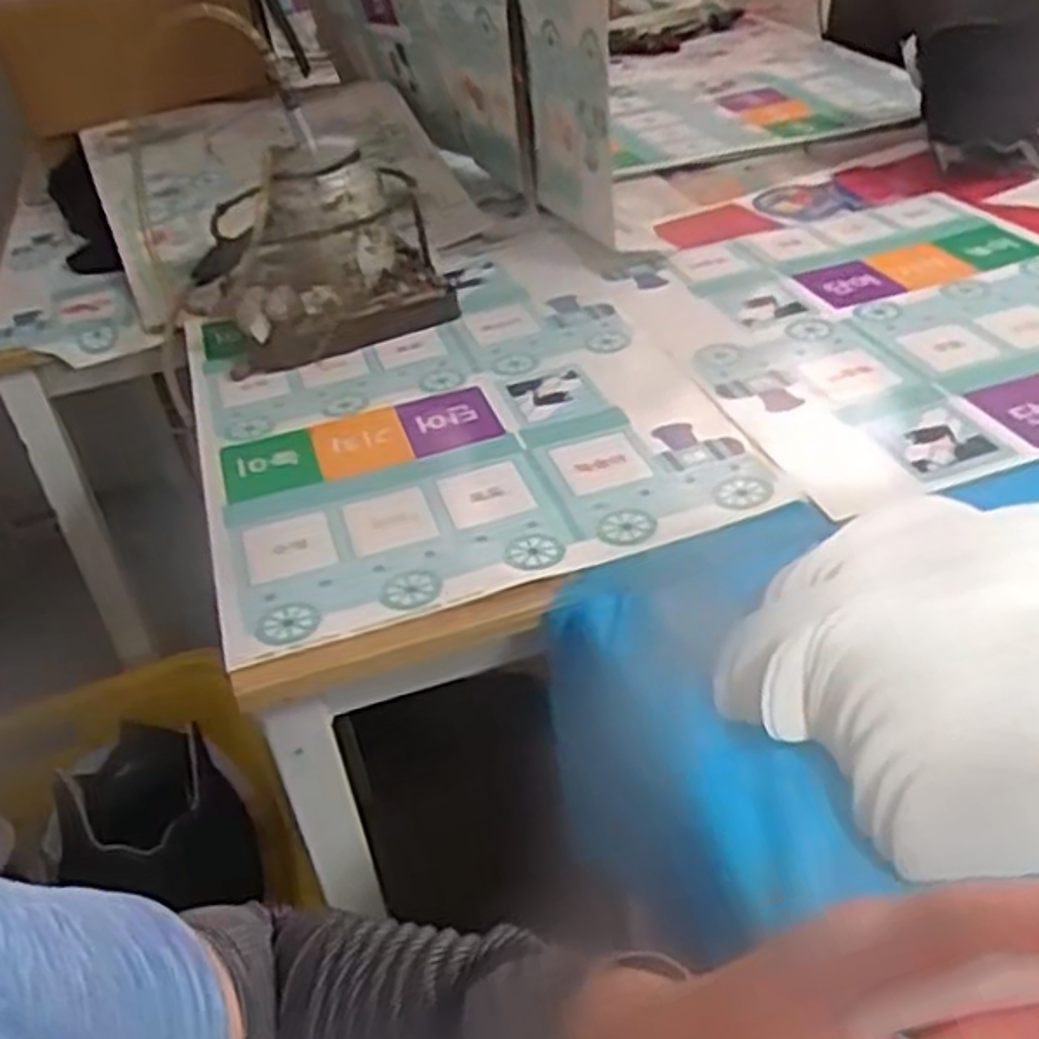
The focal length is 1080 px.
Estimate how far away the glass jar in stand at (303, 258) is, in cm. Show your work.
Endpoints: (180, 301), (425, 227)
Actual size ≈ 22.4 cm
Apparent size = √((425 − 180)² + (301 − 227)²) = 256 px
Depth = focal length × actual size / apparent size = 1080 × 22.4 / 256 = 94.5 cm
